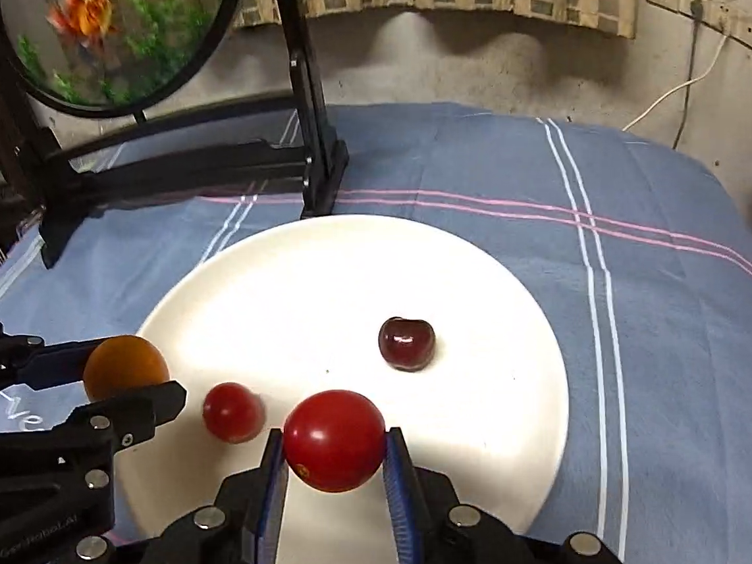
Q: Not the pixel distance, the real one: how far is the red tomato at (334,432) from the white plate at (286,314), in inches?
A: approximately 6.8 inches
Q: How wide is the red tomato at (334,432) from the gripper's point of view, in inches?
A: approximately 1.1 inches
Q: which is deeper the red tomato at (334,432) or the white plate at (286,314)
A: the white plate
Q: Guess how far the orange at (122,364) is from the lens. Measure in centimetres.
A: approximately 14.9 centimetres
